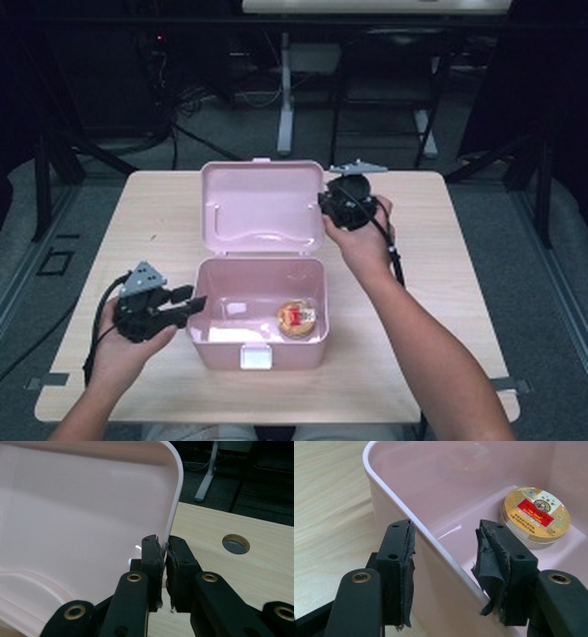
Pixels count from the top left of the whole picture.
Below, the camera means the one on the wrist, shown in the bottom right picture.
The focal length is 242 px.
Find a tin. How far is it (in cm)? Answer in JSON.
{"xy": [536, 513], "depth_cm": 25.0}
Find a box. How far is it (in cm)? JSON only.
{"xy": [439, 583], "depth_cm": 11.0}
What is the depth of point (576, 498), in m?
0.259
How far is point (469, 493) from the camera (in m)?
0.259
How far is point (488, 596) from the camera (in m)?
0.090
